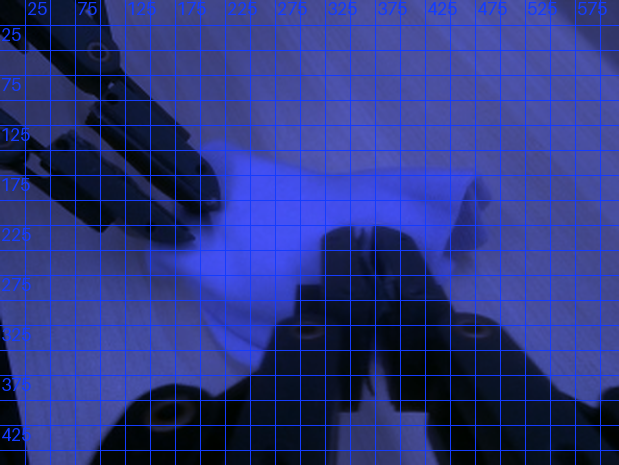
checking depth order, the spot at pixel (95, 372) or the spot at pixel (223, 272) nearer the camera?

the spot at pixel (223, 272)

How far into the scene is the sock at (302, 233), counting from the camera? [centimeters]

9.9 cm

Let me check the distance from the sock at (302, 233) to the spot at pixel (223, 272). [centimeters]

2.1 cm

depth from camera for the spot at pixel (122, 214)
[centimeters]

10.5 cm

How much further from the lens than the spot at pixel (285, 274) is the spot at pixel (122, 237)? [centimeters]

5.5 cm

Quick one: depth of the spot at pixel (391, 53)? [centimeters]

16.7 cm

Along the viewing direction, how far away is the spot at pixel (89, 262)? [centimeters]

14.9 cm

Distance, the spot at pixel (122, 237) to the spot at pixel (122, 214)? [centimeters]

5.1 cm

